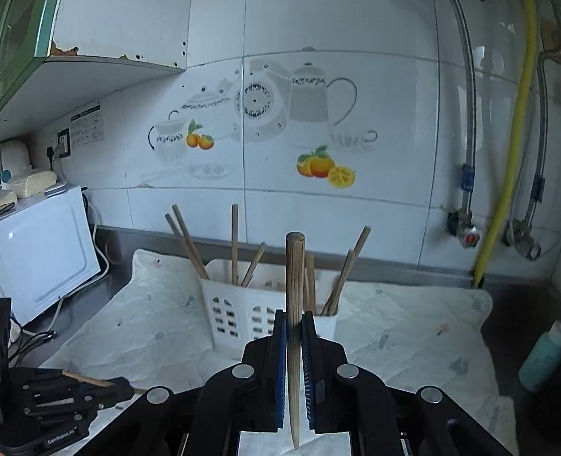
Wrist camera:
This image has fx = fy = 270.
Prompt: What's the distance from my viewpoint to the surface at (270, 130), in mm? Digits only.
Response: 455

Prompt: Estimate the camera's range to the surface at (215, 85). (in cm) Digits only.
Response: 45.2

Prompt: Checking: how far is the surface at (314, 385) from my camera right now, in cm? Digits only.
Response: 6.9

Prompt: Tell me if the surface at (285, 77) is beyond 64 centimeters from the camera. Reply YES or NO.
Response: NO

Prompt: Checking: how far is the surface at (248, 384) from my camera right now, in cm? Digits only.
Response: 6.9

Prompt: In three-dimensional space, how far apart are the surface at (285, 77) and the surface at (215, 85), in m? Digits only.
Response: 0.135

